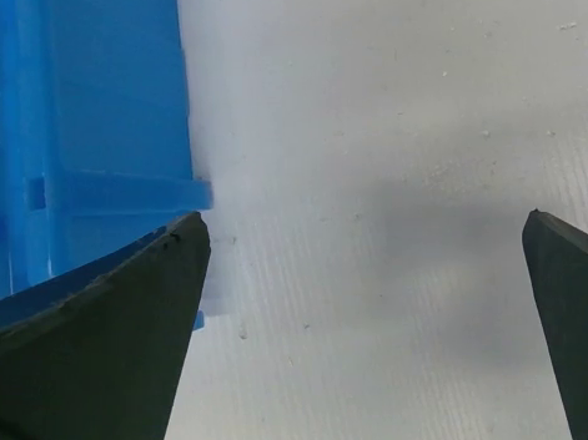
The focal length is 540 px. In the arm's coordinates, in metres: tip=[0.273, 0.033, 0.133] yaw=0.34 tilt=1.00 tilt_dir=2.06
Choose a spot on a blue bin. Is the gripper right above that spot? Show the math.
Blue bin: at (54, 162)
Where the gripper would land: (429, 221)
Offset right in the picture ≈ -0.121 m
Offset up in the picture ≈ 0.023 m
Picture right, in the arm's axes = (cos(yaw), sin(yaw)) = (cos(0.34), sin(0.34)) = (0.943, 0.333)
Picture up, in the arm's axes = (-sin(yaw), cos(yaw)) = (-0.333, 0.943)
Move = offset right · picture right + offset up · picture up = -0.121 · (0.943, 0.333) + 0.023 · (-0.333, 0.943) = (-0.122, -0.019) m
Goal = tip + move = (0.273, 0.033) + (-0.122, -0.019) = (0.151, 0.014) m
Length of the move = √((-0.122)² + (-0.019)²) = 0.123 m
Lined up (within 0.02 m)? 0.123 ≥ 0.02, so no
